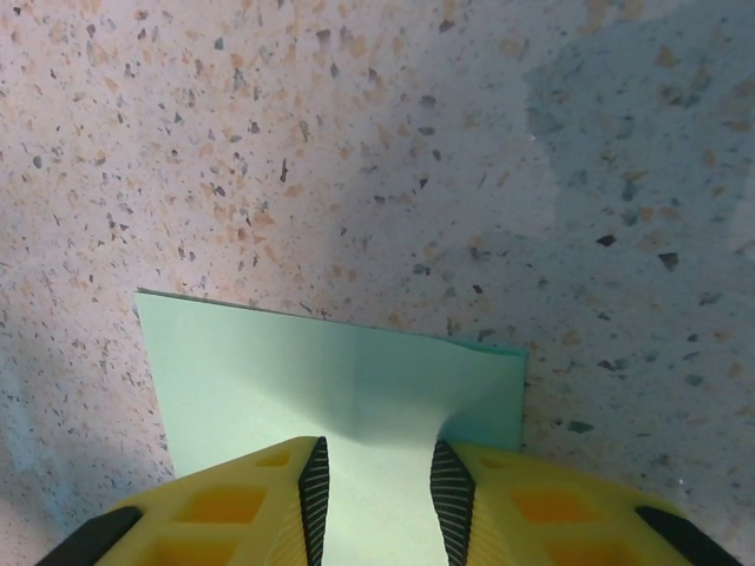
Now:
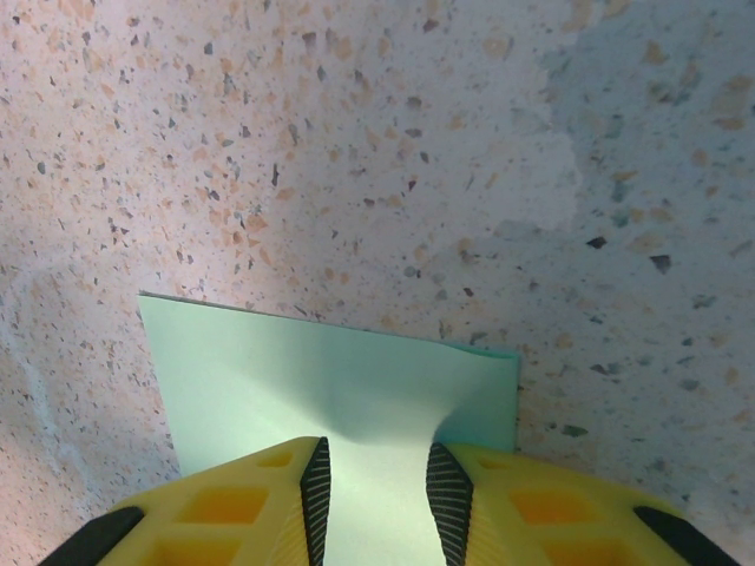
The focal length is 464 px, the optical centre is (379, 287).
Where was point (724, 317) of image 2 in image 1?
[729, 314]
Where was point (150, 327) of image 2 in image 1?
[147, 325]
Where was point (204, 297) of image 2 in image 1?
[205, 295]
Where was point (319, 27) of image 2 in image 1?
[333, 25]
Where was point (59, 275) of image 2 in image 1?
[52, 272]
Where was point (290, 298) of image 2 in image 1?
[296, 296]
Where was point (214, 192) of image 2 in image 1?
[219, 188]
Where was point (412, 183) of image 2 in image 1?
[423, 181]
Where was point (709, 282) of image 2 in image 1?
[715, 279]
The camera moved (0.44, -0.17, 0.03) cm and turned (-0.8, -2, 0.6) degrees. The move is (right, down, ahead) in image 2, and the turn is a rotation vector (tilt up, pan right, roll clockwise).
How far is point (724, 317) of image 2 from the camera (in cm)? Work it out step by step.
Match in image 1: (729, 314)
Lens distortion: small
Without the rotation = (729, 314) rotated by (0.8, 2, -0.6) degrees = (755, 304)
Shift in x = 755 - 724 = 31 px
Pixels from centre = 755 - 379 = 376 px
Depth = (focal length × move right - pixels from centre × move ahead) / shift = (464 × 0.44 - 376 × 0.03) / 31 = (204.16 - 11.28) / 31 = 192.88 / 31 = 6.2 cm
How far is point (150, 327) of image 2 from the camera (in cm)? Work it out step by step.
Match in image 1: (147, 325)
Lens distortion: small
Without the rotation = (147, 325) rotated by (0.8, 2, -0.6) degrees = (168, 320)
Shift in x = 168 - 150 = 18 px
Pixels from centre = 168 - 379 = -211 px
Depth = (focal length × move right - pixels from centre × move ahead) / shift = (464 × 0.44 - (-211) × 0.03) / 18 = (204.16 - (-6.33)) / 18 = 210.49 / 18 = 11.7 cm
